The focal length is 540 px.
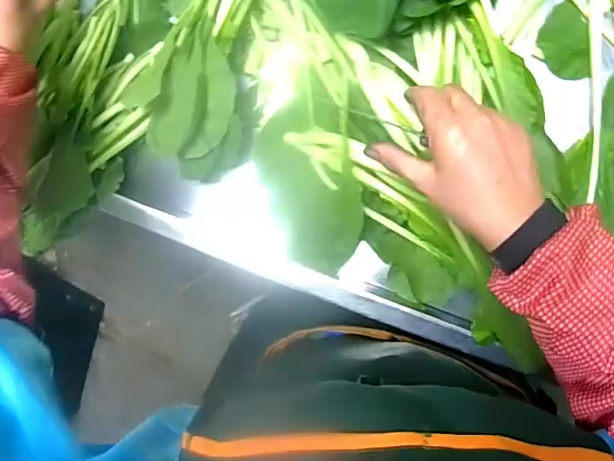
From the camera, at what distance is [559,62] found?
0.458 m

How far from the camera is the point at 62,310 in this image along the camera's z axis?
1.434 m

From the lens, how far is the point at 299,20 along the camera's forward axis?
0.484 metres

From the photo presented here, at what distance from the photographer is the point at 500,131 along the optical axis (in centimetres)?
34.6

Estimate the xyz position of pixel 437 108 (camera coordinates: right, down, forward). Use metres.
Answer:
(0.090, -0.084, 0.358)

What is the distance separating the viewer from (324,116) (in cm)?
49.2

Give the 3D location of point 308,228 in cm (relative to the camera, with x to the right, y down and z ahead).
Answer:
(0.2, -0.2, 49.7)

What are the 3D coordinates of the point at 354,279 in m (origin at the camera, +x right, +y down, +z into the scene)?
(0.047, 0.049, 0.534)

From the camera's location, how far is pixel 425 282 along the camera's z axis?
0.500m

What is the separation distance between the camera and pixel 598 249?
307 mm

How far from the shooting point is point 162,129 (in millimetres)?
483

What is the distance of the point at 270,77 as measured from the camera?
0.511 meters
